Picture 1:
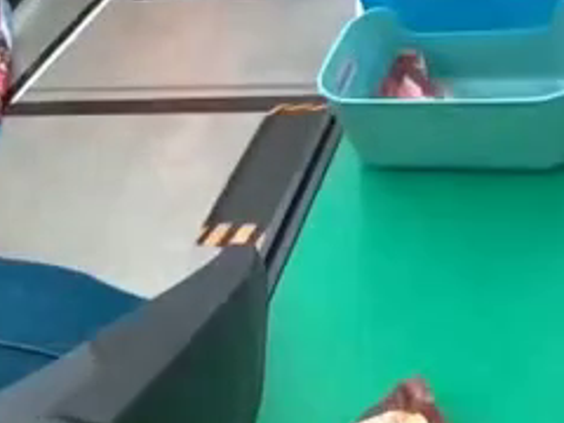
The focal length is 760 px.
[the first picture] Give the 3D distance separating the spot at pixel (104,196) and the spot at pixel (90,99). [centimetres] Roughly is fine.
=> 50
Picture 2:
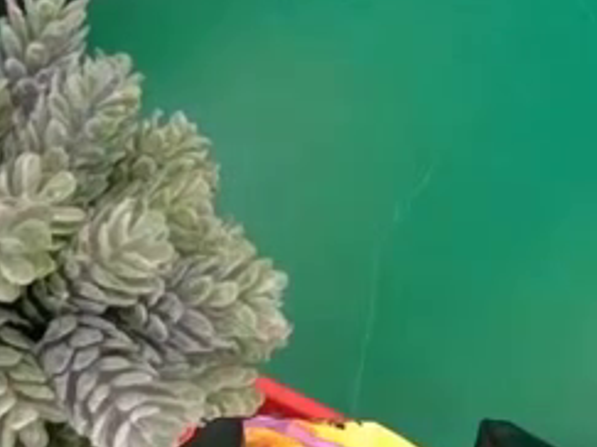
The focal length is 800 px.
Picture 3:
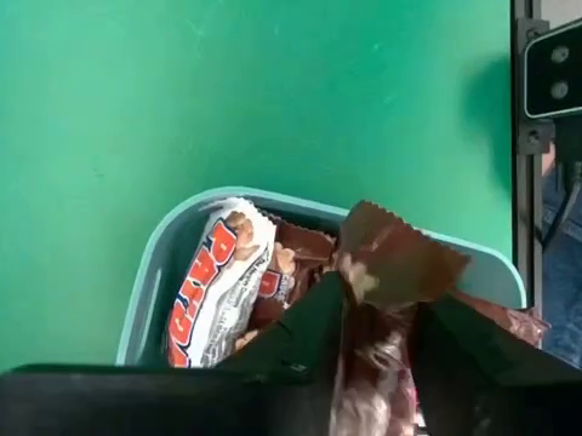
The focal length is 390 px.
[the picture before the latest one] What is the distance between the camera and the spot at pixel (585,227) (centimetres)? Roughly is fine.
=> 35
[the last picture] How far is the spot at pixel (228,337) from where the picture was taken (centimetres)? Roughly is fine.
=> 14
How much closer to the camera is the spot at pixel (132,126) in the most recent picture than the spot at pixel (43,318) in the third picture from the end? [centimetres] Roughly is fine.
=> 46
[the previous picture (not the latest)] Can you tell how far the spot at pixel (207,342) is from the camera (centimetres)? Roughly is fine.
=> 16
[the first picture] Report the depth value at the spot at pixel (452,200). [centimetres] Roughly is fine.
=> 42
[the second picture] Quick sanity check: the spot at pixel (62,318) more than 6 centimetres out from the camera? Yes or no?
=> yes
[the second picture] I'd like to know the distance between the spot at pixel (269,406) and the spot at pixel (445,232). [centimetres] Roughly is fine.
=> 13
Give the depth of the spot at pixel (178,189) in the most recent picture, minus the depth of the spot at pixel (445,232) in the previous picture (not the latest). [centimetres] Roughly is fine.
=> -14
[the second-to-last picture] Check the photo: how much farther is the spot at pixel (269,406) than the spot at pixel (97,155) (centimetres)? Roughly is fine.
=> 6
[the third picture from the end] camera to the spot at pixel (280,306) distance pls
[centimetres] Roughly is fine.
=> 40
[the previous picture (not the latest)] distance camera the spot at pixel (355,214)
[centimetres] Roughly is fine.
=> 31
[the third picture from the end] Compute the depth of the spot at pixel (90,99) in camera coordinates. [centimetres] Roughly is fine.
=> 228
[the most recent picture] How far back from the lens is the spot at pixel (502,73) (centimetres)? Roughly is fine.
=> 22
